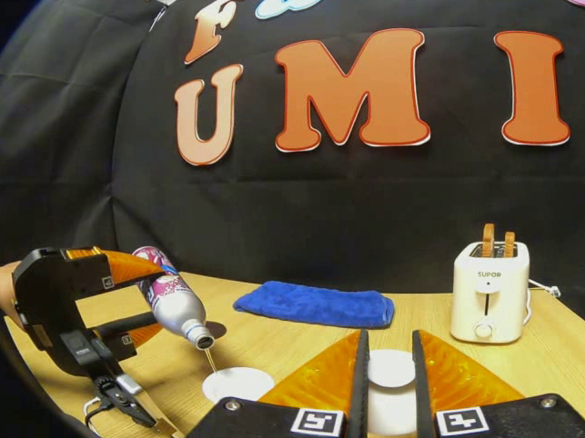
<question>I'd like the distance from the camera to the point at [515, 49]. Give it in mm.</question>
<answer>377</answer>
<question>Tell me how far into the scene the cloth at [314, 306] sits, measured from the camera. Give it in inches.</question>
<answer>24.9</answer>
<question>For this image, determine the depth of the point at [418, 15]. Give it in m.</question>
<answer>0.485</answer>
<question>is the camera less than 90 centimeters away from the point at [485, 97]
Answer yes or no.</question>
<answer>yes</answer>
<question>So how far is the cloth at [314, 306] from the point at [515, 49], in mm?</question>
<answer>794</answer>
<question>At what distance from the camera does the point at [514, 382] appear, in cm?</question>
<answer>24.4</answer>
